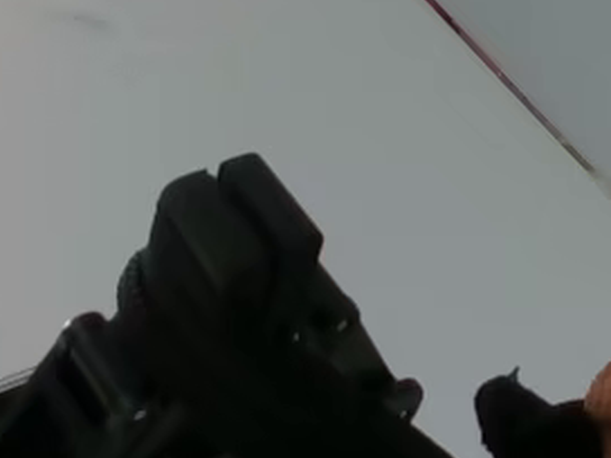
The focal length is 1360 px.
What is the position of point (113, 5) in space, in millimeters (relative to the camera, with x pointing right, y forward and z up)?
(-114, 828, 134)

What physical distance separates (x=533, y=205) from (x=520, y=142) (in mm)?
42

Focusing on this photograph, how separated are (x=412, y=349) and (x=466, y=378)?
4.1 cm

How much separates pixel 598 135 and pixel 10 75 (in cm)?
35.5

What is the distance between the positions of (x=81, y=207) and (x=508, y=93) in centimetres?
27.7

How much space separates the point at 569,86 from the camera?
815 millimetres

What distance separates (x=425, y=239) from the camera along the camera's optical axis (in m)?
0.860

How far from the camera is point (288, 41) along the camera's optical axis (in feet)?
2.783

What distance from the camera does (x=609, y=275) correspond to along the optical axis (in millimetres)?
885

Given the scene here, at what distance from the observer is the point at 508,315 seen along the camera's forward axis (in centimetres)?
86.9

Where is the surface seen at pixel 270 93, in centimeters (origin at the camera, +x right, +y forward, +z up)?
(-2.1, 84.4, 8.4)

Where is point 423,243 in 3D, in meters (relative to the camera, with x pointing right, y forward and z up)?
(0.074, 0.860, -0.009)

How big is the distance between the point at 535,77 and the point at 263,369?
0.679 meters

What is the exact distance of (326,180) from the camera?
0.848m

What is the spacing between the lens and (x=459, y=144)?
868 millimetres

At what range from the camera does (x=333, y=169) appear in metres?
0.850

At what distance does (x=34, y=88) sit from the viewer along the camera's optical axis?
81.8 cm
